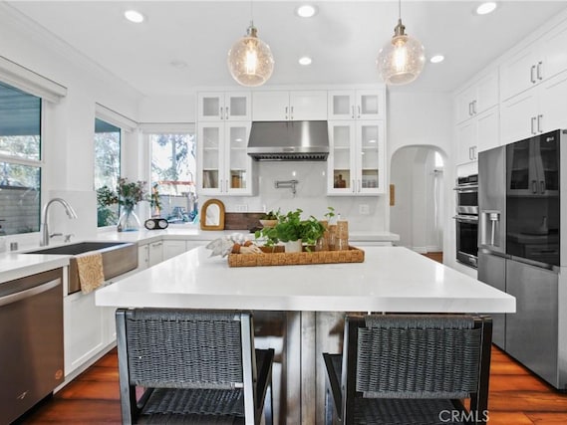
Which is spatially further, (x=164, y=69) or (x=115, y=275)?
(x=164, y=69)

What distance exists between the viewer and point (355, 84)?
381 centimetres

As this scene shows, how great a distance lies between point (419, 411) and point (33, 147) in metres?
3.29

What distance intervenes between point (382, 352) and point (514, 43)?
3197 mm

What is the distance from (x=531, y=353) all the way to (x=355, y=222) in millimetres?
2169

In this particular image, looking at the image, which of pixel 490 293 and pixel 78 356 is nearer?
pixel 490 293

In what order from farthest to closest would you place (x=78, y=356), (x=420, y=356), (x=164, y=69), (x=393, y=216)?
1. (x=393, y=216)
2. (x=164, y=69)
3. (x=78, y=356)
4. (x=420, y=356)

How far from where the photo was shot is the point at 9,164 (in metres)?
2.60

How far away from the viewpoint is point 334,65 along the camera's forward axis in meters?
3.31

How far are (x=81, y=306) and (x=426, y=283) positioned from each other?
2245 millimetres

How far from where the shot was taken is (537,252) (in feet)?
7.34

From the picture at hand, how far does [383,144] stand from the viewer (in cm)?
378

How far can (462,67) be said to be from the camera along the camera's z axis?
334 cm

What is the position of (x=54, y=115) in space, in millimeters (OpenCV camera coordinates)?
(-2024, -856, 3034)

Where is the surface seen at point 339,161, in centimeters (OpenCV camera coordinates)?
(65, -59, 387)

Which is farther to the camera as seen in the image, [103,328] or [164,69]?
[164,69]

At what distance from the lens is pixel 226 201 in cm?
423

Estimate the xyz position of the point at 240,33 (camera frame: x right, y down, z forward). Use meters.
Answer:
(-0.35, -1.46, 2.74)

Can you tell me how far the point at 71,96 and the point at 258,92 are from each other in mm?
1850

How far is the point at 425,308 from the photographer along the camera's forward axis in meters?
1.06

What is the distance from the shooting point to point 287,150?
3.61m

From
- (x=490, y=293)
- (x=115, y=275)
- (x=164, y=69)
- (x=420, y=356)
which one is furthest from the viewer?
(x=164, y=69)

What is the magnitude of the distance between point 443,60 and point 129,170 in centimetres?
381
